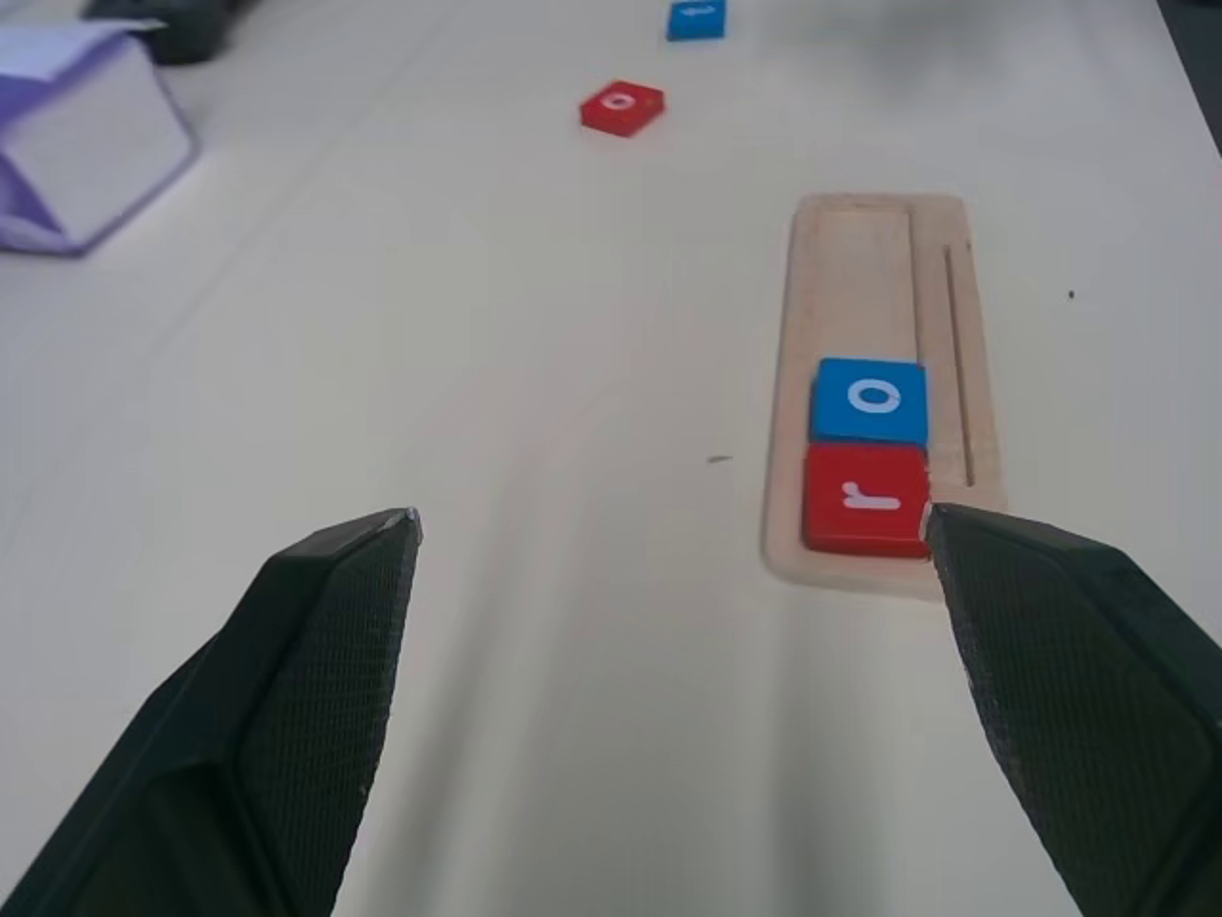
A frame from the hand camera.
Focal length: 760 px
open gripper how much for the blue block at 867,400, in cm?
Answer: 3.0
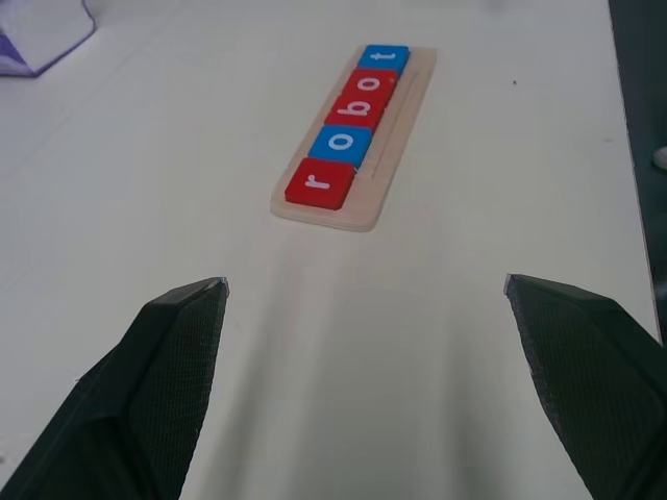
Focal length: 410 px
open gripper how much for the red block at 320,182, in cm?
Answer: 3.6
